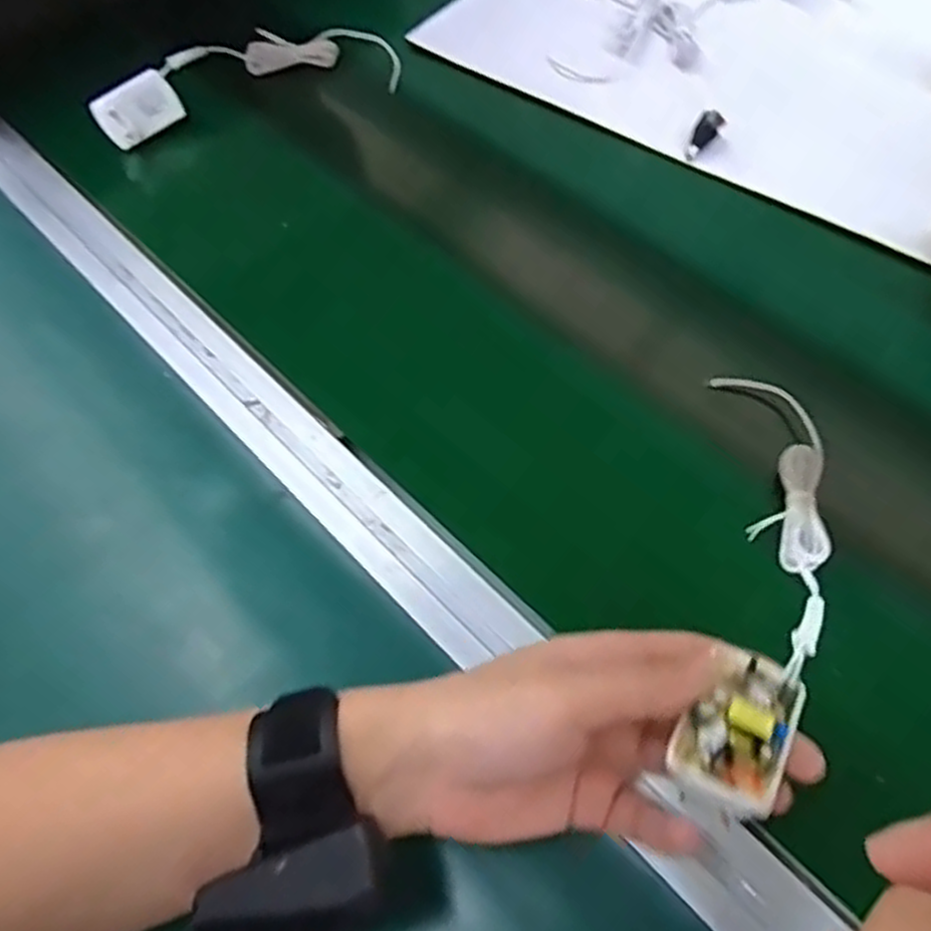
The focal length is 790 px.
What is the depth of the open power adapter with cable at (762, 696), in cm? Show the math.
Endpoints: (779, 385), (731, 817)
True size ~ 20.7 cm
Apparent size = sqrt((779 - 731)**2 + (817 - 385)**2) = 435 px
Distance = focal length * true size / apparent size = 790 * 20.7 / 435 = 37.6 cm
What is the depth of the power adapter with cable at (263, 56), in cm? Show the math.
Endpoints: (90, 114), (393, 48)
True size ~ 25.4 cm
Apparent size = sqrt((393 - 90)**2 + (114 - 48)**2) = 310 px
Distance = focal length * true size / apparent size = 790 * 25.4 / 310 = 64.7 cm
